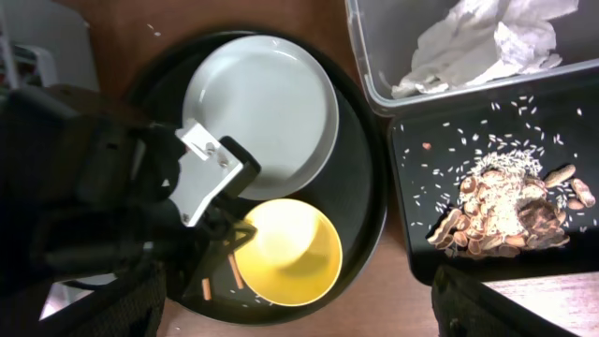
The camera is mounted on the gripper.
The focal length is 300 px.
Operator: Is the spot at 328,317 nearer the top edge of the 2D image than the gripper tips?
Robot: no
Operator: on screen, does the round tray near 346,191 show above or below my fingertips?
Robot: above
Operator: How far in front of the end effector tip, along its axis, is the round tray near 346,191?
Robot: 242mm
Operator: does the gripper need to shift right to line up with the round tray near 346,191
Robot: yes
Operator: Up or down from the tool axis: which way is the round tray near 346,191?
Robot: down
